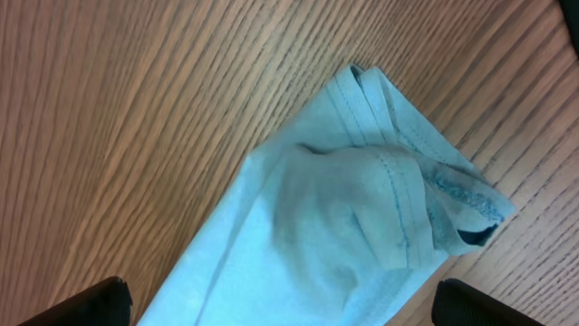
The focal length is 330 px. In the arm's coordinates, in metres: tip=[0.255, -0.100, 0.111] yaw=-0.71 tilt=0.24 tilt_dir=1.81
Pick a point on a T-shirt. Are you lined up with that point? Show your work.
T-shirt: at (366, 206)
Spot straight below the gripper: (312, 200)
Gap right in the image ~ 0.027 m
Gap up in the image ~ 0.001 m
Image right, in the arm's axes = (cos(yaw), sin(yaw)) = (cos(-0.71), sin(-0.71)) = (0.758, -0.652)
Image up, in the arm's axes = (-sin(yaw), cos(yaw)) = (0.652, 0.758)
Move = gap right * image right + gap up * image up = 0.027 * (0.758, -0.652) + 0.001 * (0.652, 0.758) = (0.021, -0.017) m
Target = tip + move = (0.255, -0.100) + (0.021, -0.017) = (0.276, -0.117) m
Length of the move = sqrt(0.021**2 + (-0.017)**2) = 0.027 m
Lined up (within 0.02 m)? 0.027 >= 0.02, so no
